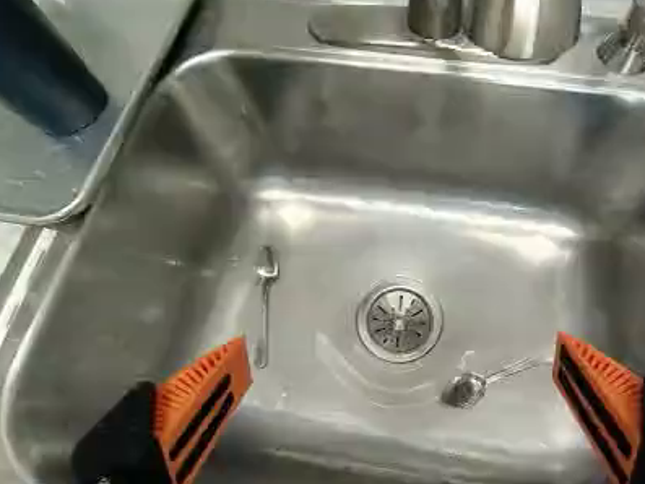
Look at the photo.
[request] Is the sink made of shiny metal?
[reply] Yes, the sink has a shiny metal surface.
[request] depth of the spot at <402, 272>
In inches, please. Format: JSON
[reply] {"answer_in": 20.5}
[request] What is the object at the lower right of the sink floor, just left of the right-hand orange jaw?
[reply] It is a metal spoon.
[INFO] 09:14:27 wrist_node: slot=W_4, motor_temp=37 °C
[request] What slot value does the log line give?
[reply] The log line gives the slot as W_4.
[request] Could you estimate how far the drain at <398, 320> is from the camera? In inches, please. Format: JSON
[reply] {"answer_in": 19.7}
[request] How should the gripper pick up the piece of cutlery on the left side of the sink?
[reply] Close the jaws gently across the middle of its thin handle and lift it straight up so it doesn't slip or scrape the sink.
